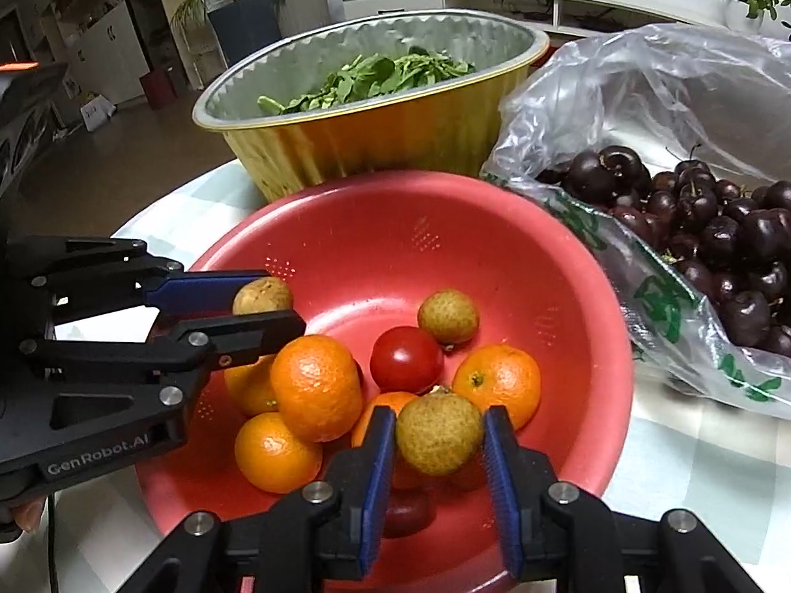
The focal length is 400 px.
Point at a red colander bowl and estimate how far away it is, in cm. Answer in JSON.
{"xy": [362, 248], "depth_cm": 20.5}
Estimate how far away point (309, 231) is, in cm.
19.5
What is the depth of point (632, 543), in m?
0.063
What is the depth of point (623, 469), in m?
0.152
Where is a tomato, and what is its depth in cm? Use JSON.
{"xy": [405, 354], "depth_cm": 16.6}
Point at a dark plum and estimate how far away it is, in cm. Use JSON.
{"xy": [746, 313], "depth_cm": 14.4}
